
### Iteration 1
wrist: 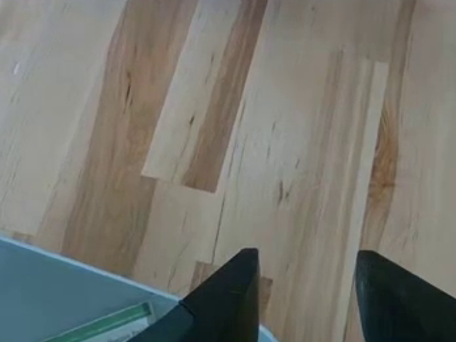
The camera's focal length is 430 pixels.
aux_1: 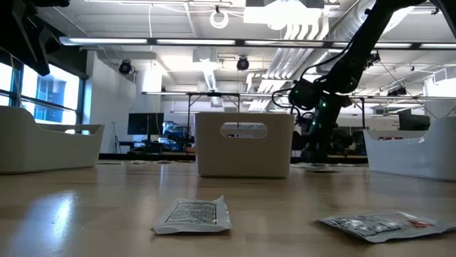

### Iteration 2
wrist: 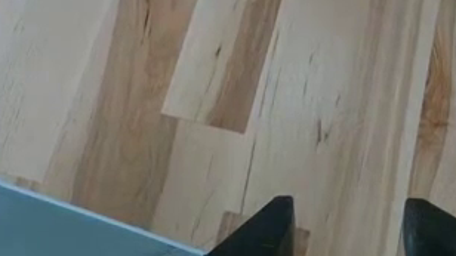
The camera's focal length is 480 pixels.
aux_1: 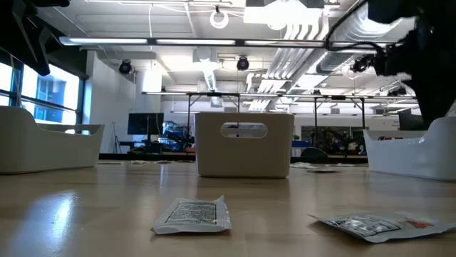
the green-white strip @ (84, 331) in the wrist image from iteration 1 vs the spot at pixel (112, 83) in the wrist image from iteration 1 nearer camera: the green-white strip @ (84, 331) in the wrist image from iteration 1
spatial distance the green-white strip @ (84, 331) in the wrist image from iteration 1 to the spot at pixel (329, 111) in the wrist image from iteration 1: 188 mm
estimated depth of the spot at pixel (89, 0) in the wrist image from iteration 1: 290 mm
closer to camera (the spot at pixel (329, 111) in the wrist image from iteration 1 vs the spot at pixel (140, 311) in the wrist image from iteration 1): the spot at pixel (140, 311) in the wrist image from iteration 1
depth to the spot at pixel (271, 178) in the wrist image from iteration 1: 251 mm
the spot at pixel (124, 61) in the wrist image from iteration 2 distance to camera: 264 mm
